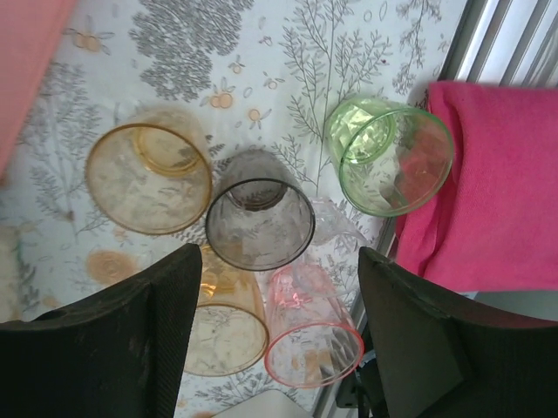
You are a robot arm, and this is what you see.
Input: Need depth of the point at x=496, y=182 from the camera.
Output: around 25.5 cm
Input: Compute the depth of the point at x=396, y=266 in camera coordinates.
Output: around 11.3 cm
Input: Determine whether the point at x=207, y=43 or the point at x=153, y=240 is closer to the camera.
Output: the point at x=207, y=43
